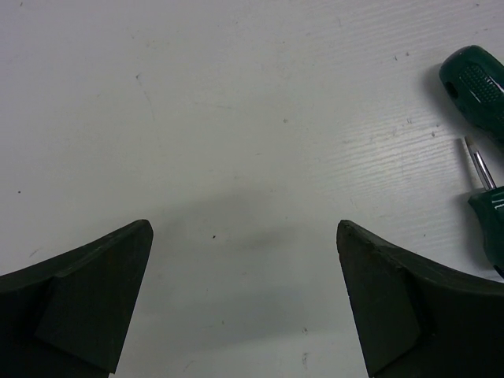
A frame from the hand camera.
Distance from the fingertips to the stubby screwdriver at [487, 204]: 148 millimetres.
